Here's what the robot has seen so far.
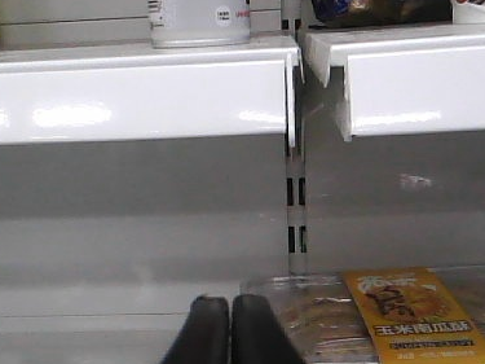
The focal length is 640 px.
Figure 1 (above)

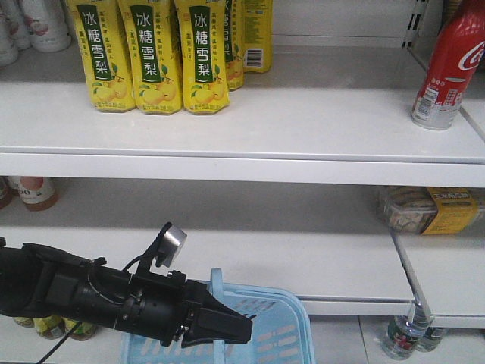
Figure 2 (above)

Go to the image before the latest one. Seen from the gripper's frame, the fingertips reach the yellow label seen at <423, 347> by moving 131 mm to the right, 185 mm down and 257 mm forward.
